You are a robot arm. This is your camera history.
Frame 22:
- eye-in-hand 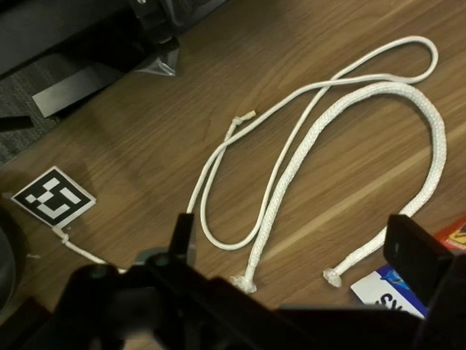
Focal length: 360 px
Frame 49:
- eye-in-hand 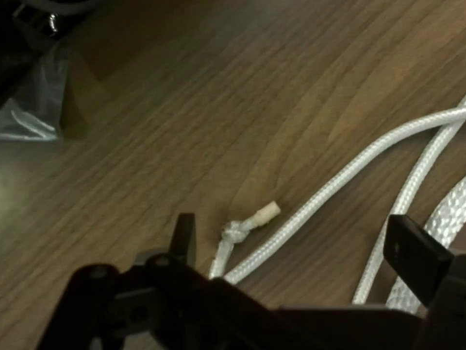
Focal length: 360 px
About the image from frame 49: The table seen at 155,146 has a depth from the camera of 16.8 cm.
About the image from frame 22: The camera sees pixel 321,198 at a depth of 46.4 cm.
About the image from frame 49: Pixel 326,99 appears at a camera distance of 17.0 cm.
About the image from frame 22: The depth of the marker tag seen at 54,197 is 43.7 cm.
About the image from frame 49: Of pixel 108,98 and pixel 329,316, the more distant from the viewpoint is pixel 108,98.
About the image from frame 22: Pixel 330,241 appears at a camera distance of 47.7 cm.
